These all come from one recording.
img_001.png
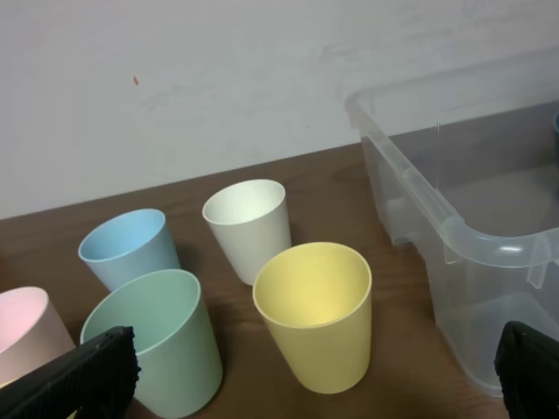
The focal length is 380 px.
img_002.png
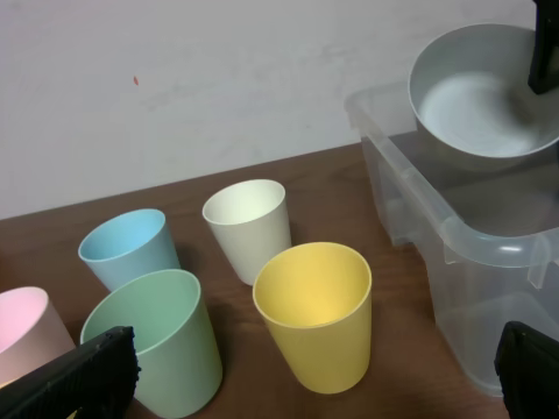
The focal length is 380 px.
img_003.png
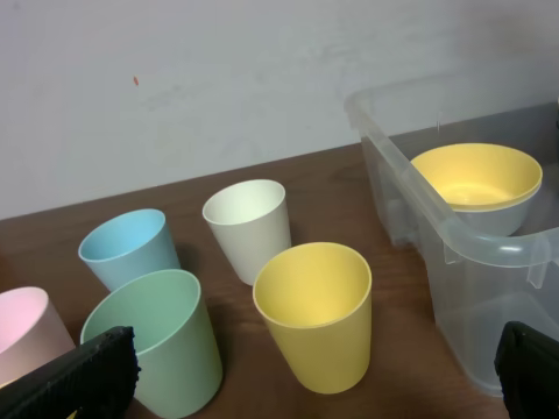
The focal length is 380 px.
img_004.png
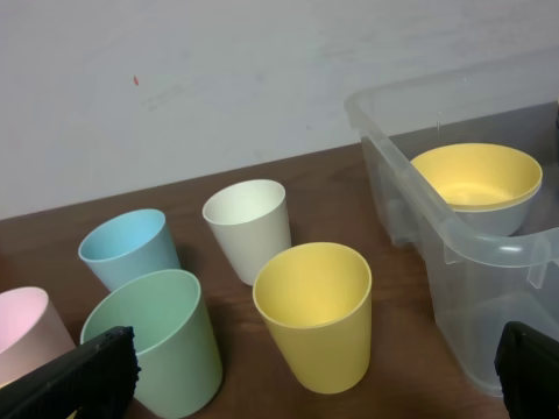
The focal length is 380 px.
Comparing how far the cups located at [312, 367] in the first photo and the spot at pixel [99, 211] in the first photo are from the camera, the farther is the spot at pixel [99, 211] in the first photo.
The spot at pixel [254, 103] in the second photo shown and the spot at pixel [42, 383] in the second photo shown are 0.532 m apart.
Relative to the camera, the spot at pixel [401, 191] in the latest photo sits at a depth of 0.222 m.
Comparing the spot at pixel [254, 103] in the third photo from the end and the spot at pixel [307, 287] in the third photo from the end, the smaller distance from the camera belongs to the spot at pixel [307, 287] in the third photo from the end.
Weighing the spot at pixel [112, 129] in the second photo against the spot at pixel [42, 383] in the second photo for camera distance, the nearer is the spot at pixel [42, 383] in the second photo.
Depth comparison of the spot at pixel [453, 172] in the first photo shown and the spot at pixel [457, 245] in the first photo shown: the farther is the spot at pixel [453, 172] in the first photo shown.
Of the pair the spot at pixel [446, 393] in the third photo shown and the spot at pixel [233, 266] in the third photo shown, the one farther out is the spot at pixel [233, 266] in the third photo shown.
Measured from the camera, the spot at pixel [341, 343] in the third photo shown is 0.220 m away.
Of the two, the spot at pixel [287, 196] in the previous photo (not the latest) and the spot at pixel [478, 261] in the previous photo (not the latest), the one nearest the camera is the spot at pixel [478, 261] in the previous photo (not the latest).
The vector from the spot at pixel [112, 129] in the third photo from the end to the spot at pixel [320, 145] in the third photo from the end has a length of 0.317 m.
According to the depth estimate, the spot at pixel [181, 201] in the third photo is 0.563 m from the camera.
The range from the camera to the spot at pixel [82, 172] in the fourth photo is 0.621 m.
